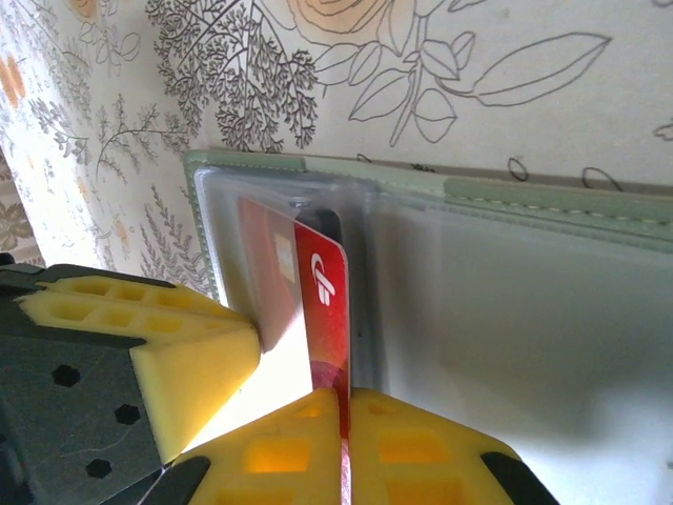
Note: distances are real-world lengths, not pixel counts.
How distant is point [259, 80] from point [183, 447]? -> 0.102 m
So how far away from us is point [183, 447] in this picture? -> 0.111 m
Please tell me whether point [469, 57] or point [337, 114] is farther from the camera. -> point [337, 114]
